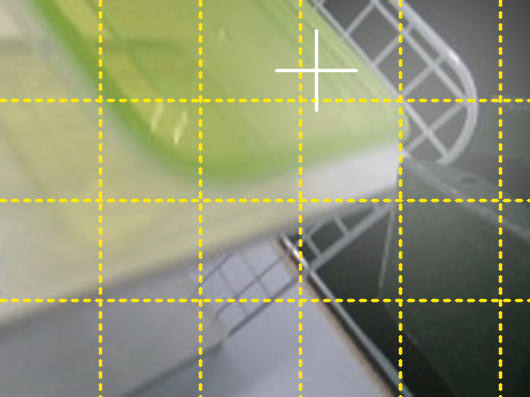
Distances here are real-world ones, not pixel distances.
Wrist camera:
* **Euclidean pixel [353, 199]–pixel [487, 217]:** 9.2 in.
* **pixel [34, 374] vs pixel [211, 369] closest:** Pixel [34, 374].
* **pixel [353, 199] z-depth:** 12.7 in.
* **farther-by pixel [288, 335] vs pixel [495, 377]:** 18.1 in.
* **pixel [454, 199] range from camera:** 3.8 in.
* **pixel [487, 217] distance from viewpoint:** 3.6 in.
